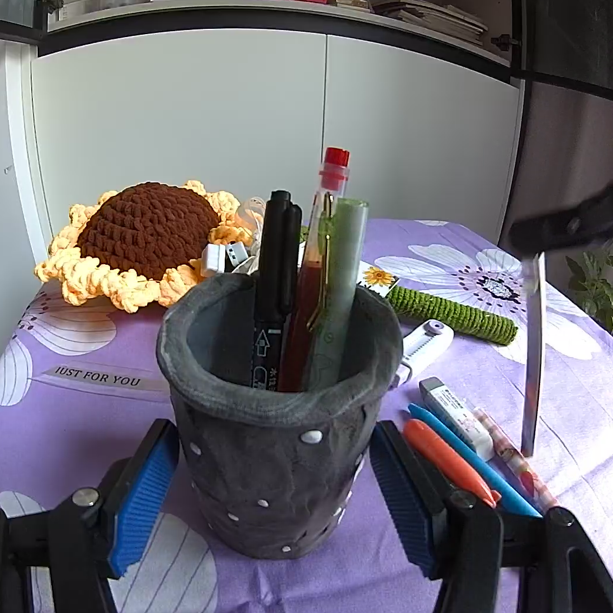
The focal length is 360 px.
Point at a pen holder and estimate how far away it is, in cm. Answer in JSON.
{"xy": [274, 463], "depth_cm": 8.8}
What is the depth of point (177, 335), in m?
0.096
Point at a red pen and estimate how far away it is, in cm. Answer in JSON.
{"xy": [421, 437], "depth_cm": 17.7}
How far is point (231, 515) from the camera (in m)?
0.110
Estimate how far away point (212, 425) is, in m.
0.084
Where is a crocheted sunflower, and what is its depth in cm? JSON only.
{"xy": [130, 248], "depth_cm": 25.9}
